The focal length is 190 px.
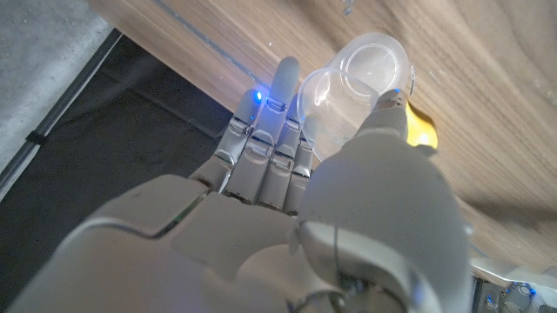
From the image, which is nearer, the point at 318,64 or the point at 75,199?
the point at 318,64

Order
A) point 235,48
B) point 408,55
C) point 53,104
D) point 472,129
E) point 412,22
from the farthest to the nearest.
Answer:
point 53,104, point 235,48, point 472,129, point 408,55, point 412,22

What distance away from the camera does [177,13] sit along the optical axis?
313 mm

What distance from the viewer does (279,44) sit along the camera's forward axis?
0.259 m

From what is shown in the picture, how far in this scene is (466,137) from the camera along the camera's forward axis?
0.233 metres

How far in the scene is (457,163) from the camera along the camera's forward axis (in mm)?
276

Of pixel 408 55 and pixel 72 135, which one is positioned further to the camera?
pixel 72 135

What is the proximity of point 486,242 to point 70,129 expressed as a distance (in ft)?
3.408

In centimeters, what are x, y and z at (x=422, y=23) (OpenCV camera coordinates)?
(11.7, -10.8, 16.1)

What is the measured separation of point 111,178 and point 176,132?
193 mm

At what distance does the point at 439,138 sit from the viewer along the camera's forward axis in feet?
0.834

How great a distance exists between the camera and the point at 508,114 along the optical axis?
18.6cm

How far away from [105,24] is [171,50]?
250mm

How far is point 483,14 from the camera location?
0.453 feet

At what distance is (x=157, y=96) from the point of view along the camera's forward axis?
549mm

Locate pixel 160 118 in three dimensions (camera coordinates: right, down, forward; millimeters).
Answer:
(-344, -117, 548)

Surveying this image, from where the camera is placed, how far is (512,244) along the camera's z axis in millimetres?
397

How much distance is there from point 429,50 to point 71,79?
2.454ft

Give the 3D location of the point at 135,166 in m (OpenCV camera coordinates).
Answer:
(-0.398, 0.008, 0.525)

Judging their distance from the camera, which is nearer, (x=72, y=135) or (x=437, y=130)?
(x=437, y=130)

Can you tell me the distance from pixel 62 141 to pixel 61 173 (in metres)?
0.075

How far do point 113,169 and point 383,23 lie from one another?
647 millimetres

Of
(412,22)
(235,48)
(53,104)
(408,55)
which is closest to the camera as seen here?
(412,22)
